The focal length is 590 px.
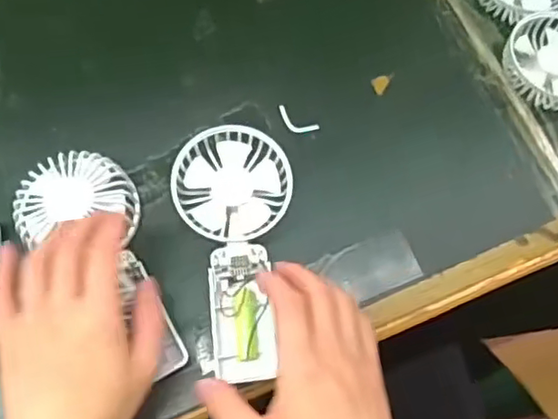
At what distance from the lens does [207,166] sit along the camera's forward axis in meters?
0.462

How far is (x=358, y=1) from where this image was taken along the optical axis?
1.766 feet

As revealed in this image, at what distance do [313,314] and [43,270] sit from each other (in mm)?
173

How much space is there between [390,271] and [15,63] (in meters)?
0.362

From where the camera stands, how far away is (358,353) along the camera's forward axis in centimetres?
38.7

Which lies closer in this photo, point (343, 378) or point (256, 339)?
point (343, 378)

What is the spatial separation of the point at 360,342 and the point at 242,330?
0.087 metres

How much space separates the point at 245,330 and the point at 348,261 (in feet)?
0.322

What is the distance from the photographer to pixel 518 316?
4.096ft

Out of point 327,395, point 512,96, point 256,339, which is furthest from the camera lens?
point 512,96

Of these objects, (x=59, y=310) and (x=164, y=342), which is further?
(x=164, y=342)

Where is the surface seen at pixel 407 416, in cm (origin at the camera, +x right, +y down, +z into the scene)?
(12.5, 20.1, 58.2)

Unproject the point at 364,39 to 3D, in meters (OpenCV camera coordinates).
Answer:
(0.079, -0.157, 0.532)

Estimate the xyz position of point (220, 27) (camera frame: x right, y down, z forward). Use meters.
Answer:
(-0.053, -0.166, 0.529)

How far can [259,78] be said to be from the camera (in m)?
0.519

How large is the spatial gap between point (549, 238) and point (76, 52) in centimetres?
42.7

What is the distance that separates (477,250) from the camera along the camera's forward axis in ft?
1.532

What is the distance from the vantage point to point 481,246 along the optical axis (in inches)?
18.46

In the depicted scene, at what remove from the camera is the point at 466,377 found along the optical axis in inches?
23.23

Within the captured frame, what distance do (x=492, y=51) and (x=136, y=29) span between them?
32.3 cm

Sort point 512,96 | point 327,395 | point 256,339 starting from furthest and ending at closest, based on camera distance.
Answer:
point 512,96
point 256,339
point 327,395

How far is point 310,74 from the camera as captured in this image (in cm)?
52.1

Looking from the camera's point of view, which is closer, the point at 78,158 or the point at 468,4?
the point at 78,158
